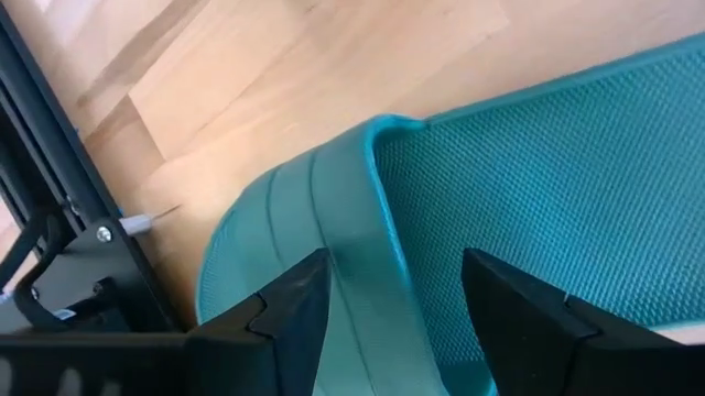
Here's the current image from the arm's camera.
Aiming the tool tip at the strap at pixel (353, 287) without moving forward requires 0.4 in left and 0.2 in down.
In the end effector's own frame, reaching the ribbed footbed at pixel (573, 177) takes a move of 2.4 in right, 0.9 in up and 0.6 in forward.
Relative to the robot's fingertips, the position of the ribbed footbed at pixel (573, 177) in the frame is higher.
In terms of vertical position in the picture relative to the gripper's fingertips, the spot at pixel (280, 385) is further down.
